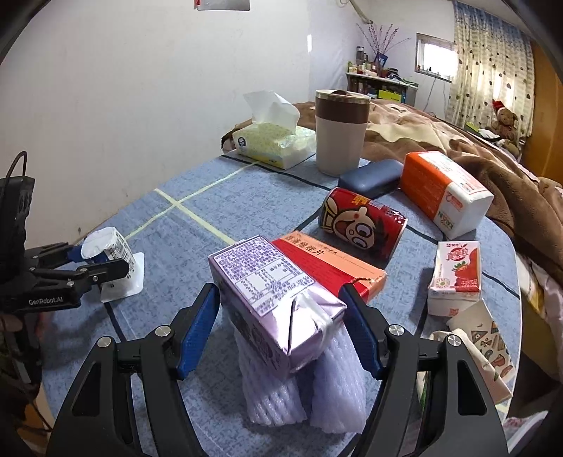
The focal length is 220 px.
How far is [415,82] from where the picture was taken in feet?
5.166

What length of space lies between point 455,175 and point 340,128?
0.177 meters

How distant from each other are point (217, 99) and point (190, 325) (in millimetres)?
1380

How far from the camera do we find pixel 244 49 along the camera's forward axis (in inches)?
39.54

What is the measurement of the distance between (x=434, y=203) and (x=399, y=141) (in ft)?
1.393

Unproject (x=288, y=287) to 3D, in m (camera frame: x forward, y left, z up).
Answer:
(0.096, -0.006, -0.025)

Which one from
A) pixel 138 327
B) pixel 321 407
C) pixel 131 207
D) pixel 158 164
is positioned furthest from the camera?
pixel 158 164

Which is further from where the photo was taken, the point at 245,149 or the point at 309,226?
the point at 245,149

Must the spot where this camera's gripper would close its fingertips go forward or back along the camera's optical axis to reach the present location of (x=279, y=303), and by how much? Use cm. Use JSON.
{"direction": "back", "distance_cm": 3.9}

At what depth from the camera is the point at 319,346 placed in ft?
0.298

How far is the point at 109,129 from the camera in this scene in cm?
75.8

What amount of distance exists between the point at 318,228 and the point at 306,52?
1.843m

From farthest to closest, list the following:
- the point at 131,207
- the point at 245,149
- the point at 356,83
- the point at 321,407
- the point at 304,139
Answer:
the point at 356,83 → the point at 245,149 → the point at 304,139 → the point at 131,207 → the point at 321,407

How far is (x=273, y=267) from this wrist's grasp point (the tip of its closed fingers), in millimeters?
30

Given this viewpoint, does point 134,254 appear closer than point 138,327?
No

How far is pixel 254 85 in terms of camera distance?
122.1 centimetres

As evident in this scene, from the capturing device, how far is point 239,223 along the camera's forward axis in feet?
0.832

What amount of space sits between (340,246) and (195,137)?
48.88 inches

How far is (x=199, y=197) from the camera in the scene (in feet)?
0.986

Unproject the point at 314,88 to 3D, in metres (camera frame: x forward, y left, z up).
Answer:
(1.591, -0.337, 1.287)

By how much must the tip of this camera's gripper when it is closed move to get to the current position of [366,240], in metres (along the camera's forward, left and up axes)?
(0.061, -0.083, 0.030)

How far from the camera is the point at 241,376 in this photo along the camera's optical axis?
0.131 meters

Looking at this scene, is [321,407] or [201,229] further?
[201,229]

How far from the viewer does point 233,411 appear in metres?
0.110

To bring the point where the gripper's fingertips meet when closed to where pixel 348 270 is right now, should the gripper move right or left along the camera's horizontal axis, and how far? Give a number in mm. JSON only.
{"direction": "right", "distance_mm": 48}

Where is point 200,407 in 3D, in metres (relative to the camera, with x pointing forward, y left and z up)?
(0.110, 0.054, -0.124)

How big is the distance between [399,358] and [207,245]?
210 millimetres
